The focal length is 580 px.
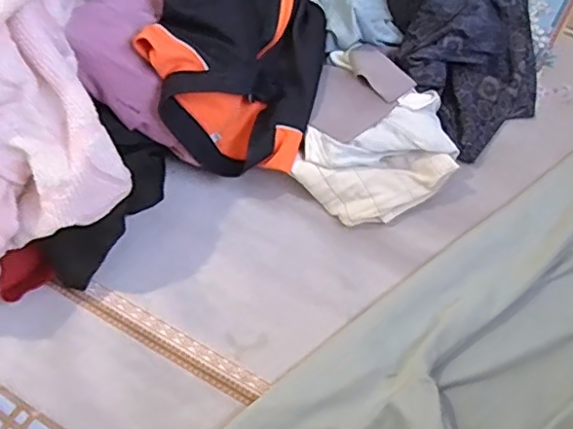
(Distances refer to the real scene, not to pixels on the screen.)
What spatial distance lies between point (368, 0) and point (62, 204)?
383 millimetres

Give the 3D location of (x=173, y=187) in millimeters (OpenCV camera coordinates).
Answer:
(-112, -29, 627)

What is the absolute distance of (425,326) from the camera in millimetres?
512

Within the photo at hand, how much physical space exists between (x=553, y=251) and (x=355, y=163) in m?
0.214

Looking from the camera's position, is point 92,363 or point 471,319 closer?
point 471,319

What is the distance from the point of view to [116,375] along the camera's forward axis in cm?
55.3

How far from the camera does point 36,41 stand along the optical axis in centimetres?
46.3

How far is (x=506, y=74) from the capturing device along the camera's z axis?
0.613 metres

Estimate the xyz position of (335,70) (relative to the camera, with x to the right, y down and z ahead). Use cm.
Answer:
(5.3, -15.0, 59.1)

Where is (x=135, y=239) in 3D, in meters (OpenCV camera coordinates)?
(-0.144, 0.024, 0.608)

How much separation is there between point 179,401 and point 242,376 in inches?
2.19

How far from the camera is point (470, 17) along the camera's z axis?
573 millimetres

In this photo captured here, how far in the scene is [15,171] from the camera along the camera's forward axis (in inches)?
20.23

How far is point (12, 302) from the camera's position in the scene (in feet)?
1.919

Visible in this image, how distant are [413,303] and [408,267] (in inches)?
1.67

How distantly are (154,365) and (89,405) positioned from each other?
0.198ft

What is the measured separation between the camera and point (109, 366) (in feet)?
1.829

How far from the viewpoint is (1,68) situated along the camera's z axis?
45.5 cm

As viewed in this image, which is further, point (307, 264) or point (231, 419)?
point (307, 264)

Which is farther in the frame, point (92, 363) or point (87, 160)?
point (92, 363)

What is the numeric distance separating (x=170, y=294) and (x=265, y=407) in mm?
148
